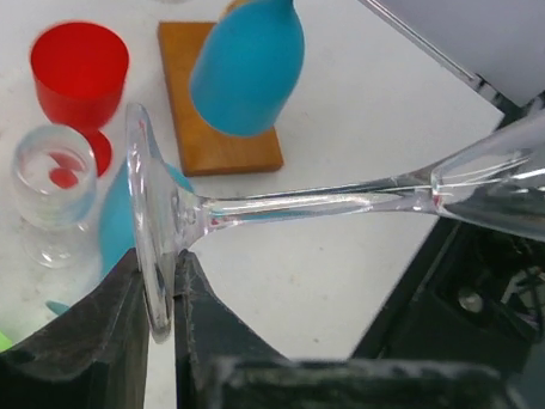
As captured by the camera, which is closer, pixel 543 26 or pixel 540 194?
pixel 540 194

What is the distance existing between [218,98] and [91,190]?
0.12 metres

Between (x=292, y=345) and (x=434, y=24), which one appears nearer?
(x=292, y=345)

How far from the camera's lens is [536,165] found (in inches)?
6.41

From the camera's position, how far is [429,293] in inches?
25.56

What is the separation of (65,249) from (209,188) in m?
0.18

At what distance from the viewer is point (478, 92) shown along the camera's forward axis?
0.85 m

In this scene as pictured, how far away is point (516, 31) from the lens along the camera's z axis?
810 millimetres

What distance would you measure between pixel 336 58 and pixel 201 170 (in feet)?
0.95

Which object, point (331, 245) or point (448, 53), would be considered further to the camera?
point (448, 53)

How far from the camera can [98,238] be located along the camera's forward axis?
48.6 centimetres

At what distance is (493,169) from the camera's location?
0.547 ft

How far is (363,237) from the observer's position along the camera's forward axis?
64.7 cm

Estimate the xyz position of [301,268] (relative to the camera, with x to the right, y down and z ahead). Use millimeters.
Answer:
(30, 72, 601)

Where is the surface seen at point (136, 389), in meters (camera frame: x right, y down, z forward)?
(-0.024, 0.033, 0.091)

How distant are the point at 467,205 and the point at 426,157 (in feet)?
1.91

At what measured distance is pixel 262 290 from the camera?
1.880 feet
